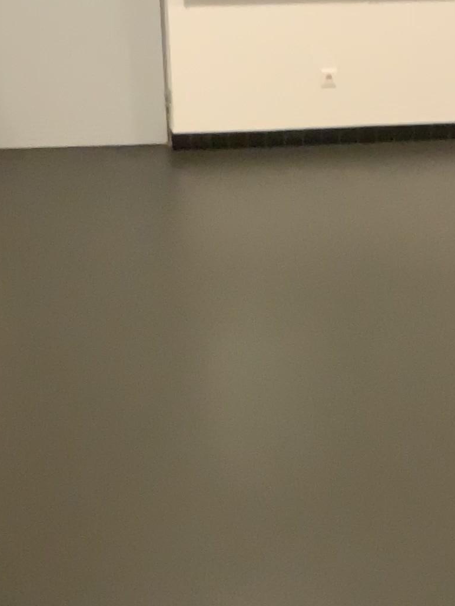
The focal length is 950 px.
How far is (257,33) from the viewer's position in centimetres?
472

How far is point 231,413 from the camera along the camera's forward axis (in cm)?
258

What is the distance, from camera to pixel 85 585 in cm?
201

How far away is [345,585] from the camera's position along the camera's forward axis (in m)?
1.98

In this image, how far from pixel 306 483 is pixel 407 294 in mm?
1119

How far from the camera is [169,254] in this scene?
3.58 m

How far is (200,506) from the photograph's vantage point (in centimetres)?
223

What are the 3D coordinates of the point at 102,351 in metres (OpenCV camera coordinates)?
(-0.38, 0.15, 2.91)

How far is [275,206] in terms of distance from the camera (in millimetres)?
4012

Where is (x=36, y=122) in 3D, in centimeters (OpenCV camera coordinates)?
(-99, -94, 492)

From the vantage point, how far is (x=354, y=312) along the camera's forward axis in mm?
3109

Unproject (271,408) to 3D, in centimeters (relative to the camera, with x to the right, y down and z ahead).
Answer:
(12, 29, 260)

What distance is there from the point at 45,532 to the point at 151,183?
241 cm

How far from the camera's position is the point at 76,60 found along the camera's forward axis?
481 centimetres
